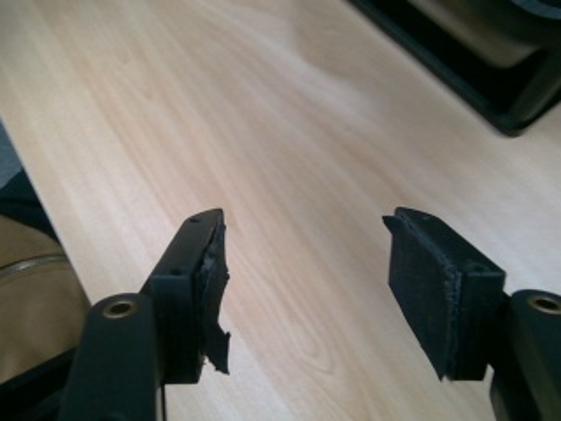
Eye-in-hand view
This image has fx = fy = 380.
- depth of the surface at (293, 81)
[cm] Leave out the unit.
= 31.1
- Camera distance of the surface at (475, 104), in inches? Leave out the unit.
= 10.8
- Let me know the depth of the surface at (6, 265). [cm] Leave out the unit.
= 31.1
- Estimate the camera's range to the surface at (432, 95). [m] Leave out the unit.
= 0.287
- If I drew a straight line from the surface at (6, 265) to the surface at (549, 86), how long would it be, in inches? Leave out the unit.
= 16.3
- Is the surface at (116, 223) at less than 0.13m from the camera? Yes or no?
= no
